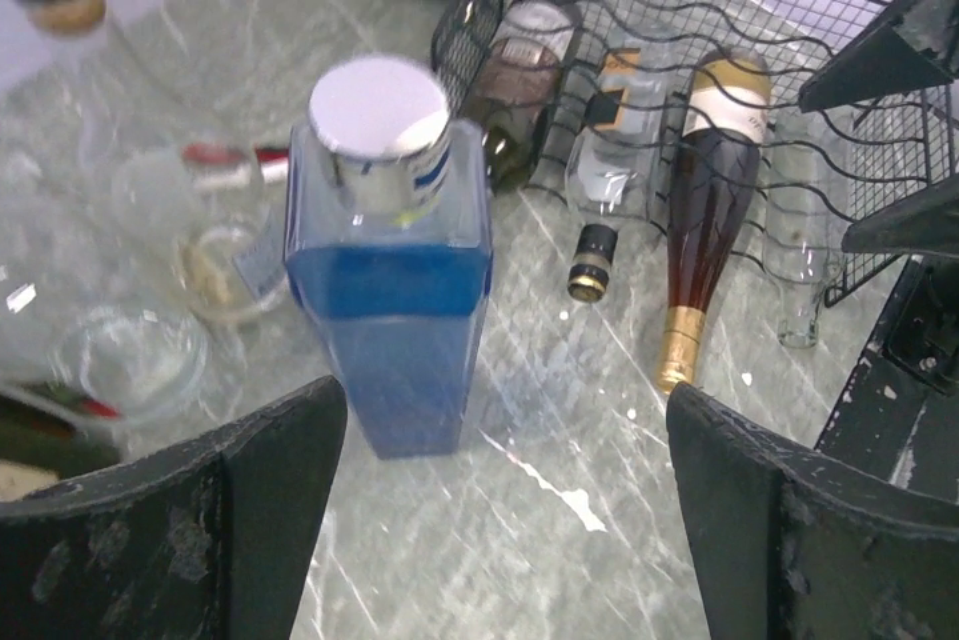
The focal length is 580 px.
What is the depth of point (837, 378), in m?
0.486
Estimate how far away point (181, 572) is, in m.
0.079
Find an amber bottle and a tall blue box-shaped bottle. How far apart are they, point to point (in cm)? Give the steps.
Amber bottle: at (730, 92), depth ≈ 48.5 cm
Tall blue box-shaped bottle: at (389, 243), depth ≈ 16.1 cm
Difference in the image plane ≈ 27.3 cm
Depth difference = 48.5 - 16.1 = 32.4 cm
Straight-line distance = sqrt(difference in the image plane^2 + depth difference^2) = sqrt(27.3^2 + 32.4^2) = 42.4 cm
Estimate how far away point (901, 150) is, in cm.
57.1
